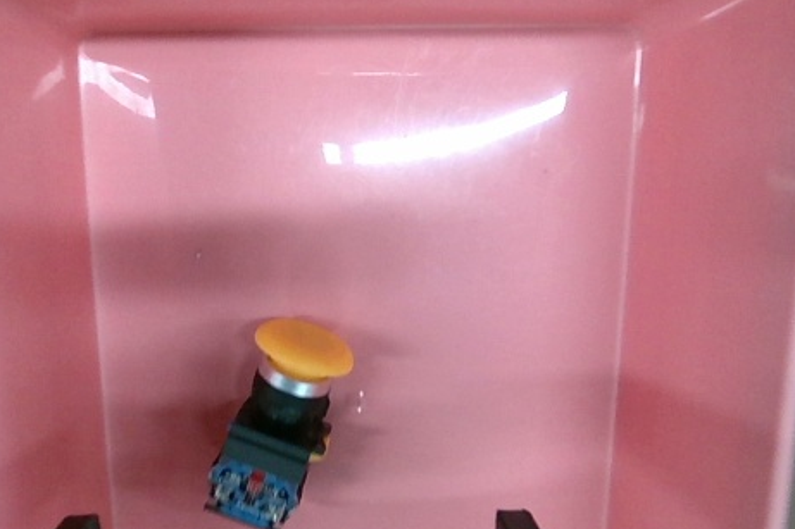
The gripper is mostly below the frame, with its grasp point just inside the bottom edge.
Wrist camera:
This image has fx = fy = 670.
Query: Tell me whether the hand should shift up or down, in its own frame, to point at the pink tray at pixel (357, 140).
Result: Up
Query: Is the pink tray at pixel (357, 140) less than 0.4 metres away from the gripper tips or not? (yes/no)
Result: Yes
